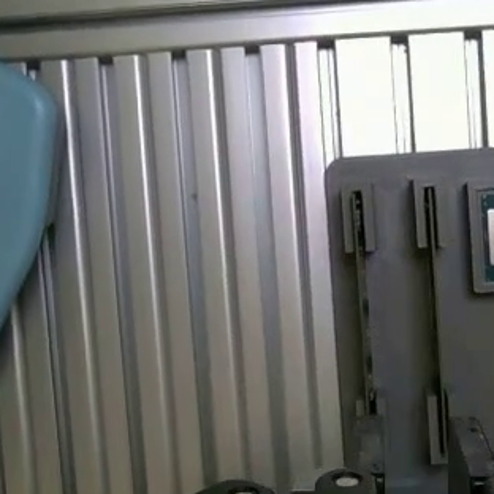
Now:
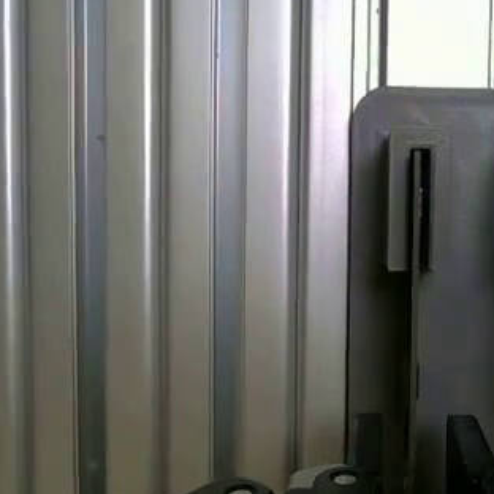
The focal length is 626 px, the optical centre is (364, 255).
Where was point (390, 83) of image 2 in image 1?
[344, 155]
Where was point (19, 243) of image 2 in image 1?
[155, 254]
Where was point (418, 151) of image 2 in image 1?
[354, 192]
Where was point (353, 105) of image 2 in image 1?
[325, 169]
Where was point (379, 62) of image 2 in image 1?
[338, 143]
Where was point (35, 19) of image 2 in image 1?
[155, 136]
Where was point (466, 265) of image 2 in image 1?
[391, 247]
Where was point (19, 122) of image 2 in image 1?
[151, 191]
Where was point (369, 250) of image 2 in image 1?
[340, 244]
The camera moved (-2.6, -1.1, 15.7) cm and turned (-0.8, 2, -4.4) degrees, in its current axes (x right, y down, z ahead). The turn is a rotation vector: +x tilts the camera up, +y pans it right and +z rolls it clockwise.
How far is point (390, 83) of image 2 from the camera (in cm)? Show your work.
In image 1: (344, 155)
Lens distortion: small
Corrected for the turn = (344, 155) rotated by (0.8, -2, 4.4) degrees = (330, 144)
Shift in y = 144 - 83 = 61 px
Pixels from centre = 144 - 255 = -111 px
Depth = (focal length × move down - pixels from centre × move ahead) / shift = (626 × (-1.1) - (-111) × 15.7) / 61 = (-688.6 - (-1742.7)) / 61 = 1054.1 / 61 = 17.3 cm
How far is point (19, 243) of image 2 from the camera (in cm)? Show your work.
In image 1: (155, 254)
Lens distortion: small
Corrected for the turn = (155, 254) rotated by (0.8, -2, 4.4) degrees = (131, 228)
Shift in x = 131 - 19 = 112 px
Pixels from centre = 131 - 364 = -233 px
Depth = (focal length × move right - pixels from centre × move ahead) / shift = (626 × (-2.6) - (-233) × 15.7) / 112 = (-1627.6 - (-3658.1)) / 112 = 2030.5 / 112 = 18.1 cm
